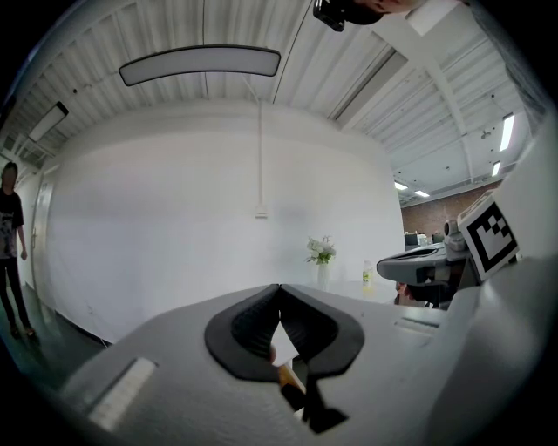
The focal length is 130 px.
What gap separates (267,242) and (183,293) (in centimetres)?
70.9

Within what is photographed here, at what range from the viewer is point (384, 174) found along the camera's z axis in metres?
1.50

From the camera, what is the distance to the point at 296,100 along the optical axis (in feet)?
3.80

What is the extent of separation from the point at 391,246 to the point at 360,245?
586 millimetres

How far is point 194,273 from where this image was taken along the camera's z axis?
78.3 centimetres

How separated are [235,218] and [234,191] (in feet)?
0.67

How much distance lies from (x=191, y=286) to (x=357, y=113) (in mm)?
2229

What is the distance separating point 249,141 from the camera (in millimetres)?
1020

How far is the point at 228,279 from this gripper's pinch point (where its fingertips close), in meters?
0.88

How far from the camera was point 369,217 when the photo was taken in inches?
49.62

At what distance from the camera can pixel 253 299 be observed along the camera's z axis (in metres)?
0.08

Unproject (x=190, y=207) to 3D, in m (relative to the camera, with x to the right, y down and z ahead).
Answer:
(-0.629, -0.109, 0.832)

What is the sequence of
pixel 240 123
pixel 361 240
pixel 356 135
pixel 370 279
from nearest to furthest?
pixel 370 279
pixel 240 123
pixel 361 240
pixel 356 135

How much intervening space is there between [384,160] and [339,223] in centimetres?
147.7

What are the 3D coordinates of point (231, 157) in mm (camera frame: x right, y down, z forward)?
(-382, -530, 960)

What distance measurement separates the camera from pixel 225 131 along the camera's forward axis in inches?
38.42

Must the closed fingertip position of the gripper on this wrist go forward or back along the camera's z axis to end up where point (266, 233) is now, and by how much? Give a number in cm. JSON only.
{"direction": "forward", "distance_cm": 84.1}

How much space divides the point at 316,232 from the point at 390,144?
229.7 centimetres

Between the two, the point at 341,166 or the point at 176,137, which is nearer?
the point at 176,137

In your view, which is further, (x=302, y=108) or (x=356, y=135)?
(x=356, y=135)

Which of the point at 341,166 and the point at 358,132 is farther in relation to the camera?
the point at 358,132

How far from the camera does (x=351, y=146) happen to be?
137.5cm

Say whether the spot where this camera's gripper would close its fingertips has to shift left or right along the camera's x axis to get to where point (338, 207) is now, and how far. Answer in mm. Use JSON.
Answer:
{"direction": "right", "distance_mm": 543}

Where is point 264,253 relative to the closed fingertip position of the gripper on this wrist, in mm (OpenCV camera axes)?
(-112, 168, 817)

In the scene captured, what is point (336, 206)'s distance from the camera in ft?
3.78

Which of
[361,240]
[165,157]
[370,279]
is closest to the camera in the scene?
[370,279]

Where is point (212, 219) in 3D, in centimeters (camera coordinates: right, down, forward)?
(-46.7, -2.8, 86.5)
